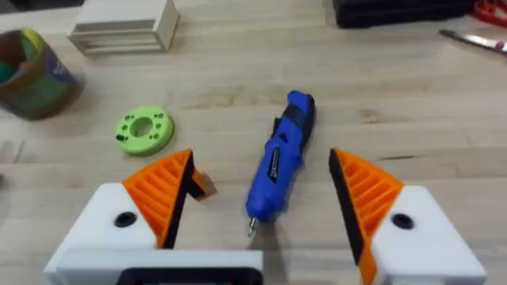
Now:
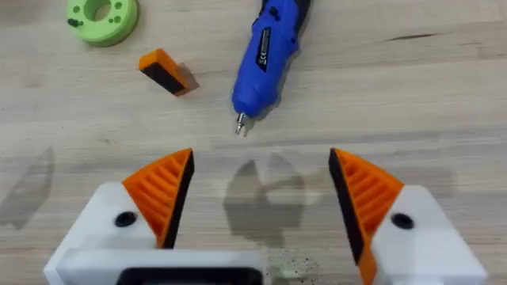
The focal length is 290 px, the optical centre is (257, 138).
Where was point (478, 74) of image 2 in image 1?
[458, 190]
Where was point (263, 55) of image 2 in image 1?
[273, 169]
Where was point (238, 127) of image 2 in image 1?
[250, 231]
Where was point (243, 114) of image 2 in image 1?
[255, 219]
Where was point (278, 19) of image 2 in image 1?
[286, 141]
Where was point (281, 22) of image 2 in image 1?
[289, 144]
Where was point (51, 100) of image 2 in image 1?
[87, 199]
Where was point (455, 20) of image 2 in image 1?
[431, 145]
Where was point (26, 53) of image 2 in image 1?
[75, 159]
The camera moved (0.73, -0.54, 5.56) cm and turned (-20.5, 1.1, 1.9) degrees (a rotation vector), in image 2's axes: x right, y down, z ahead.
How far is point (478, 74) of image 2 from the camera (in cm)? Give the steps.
Same point in image 1: (458, 190)
Lens distortion: small
Corrected for the turn = (458, 190) rotated by (20.5, -1.1, -1.9) degrees = (451, 79)
Disparity in x = 451 − 478 = -27 px
Pixels from centre = 451 − 257 = 194 px
Depth = (focal length × move right − pixels from centre × move ahead) / disparity = (290 × 0.73 − 194 × 5.56) / (-27) = (211.7 − 1078.64) / (-27) = -866.94 / (-27) = 32.1 cm
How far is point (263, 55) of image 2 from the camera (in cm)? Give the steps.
Same point in image 1: (273, 169)
Lens distortion: small
Corrected for the turn = (273, 169) rotated by (20.5, -1.1, -1.9) degrees = (267, 63)
Disparity in y = 63 − 55 = 8 px, too small to triangulate
Depth by eye ≈ 30.7 cm
